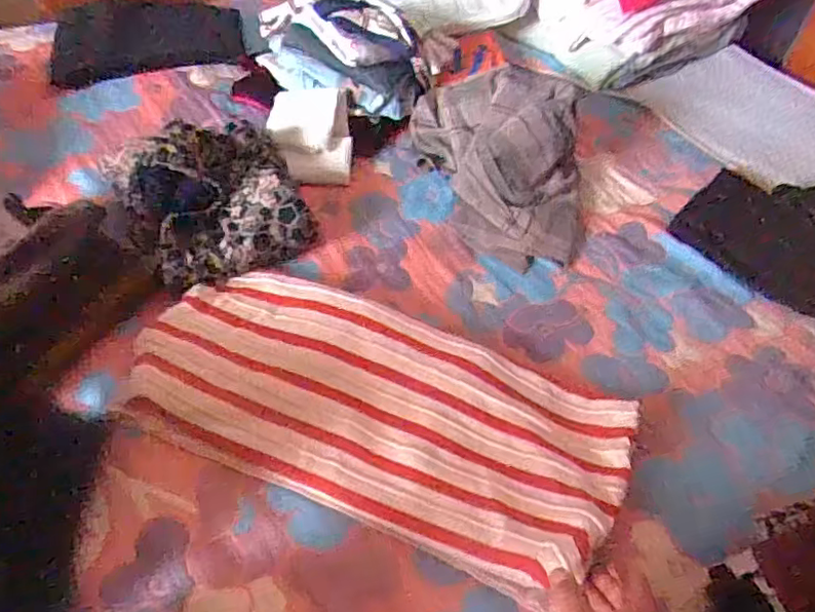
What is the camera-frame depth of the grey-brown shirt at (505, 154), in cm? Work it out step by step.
Edge pixels: (511, 64), (512, 267)
Physical size across the view ≈ 27.3 cm
Apparent size = √((512 − 511)² + (267 − 64)²) = 203 px
Focal length ≈ 620 px
Distance from the camera = focal length × physical size ÷ apparent size = 620 × 27.3 ÷ 203 = 83.4 cm
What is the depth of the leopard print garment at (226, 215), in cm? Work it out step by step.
Edge pixels: (168, 122), (246, 272)
Physical size across the view ≈ 20.1 cm
Apparent size = √((246 − 168)² + (272 − 122)²) = 169 px
Distance from the camera = focal length × physical size ÷ apparent size = 620 × 20.1 ÷ 169 = 73.7 cm
